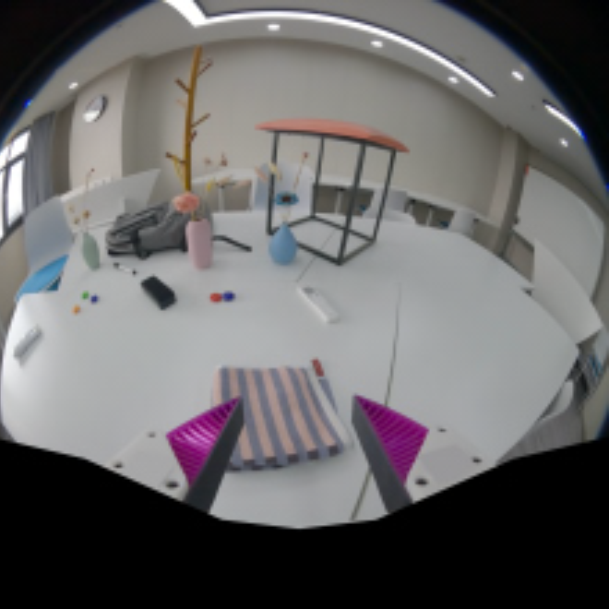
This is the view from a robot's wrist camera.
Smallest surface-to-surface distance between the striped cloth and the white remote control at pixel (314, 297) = 150 mm
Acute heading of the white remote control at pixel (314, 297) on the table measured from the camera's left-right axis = 59°
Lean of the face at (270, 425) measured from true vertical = 84°
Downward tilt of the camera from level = 38°
